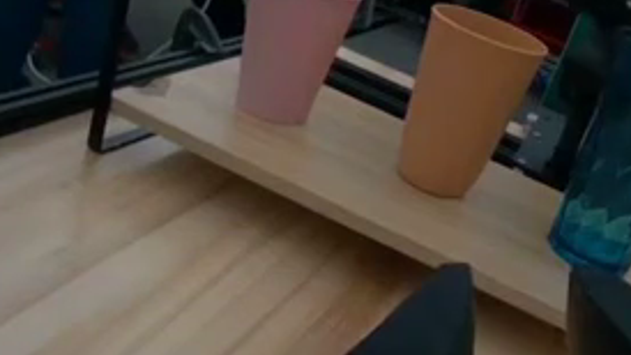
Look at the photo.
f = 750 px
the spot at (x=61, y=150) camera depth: 21 inches.
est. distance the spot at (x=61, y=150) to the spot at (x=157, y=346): 8 inches.
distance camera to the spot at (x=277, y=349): 16 inches.
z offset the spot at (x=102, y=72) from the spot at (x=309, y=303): 3 inches.
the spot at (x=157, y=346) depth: 16 inches.
